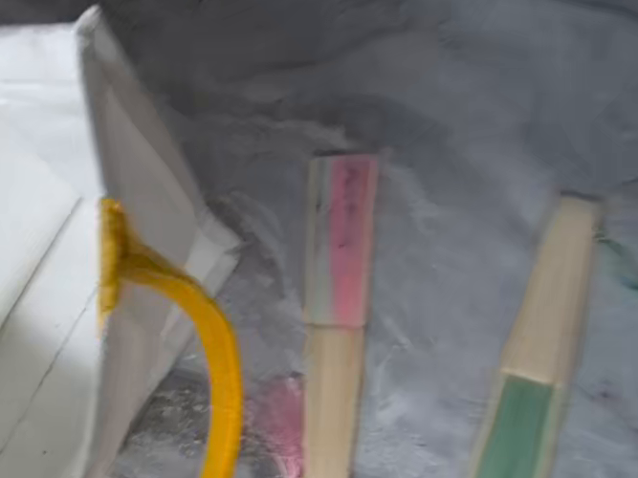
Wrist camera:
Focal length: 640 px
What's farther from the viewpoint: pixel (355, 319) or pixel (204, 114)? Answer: pixel (204, 114)
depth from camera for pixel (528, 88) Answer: 19.2 inches
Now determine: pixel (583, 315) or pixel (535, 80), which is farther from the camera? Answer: pixel (535, 80)
